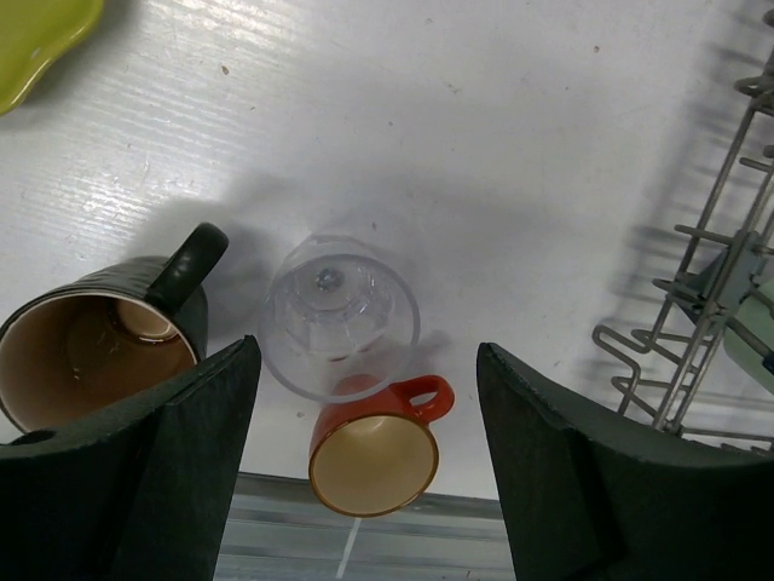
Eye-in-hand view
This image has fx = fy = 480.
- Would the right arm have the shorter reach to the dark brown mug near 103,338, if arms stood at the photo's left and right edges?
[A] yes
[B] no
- [B]
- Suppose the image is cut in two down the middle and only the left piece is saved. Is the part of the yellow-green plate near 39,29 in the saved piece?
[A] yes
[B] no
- [A]
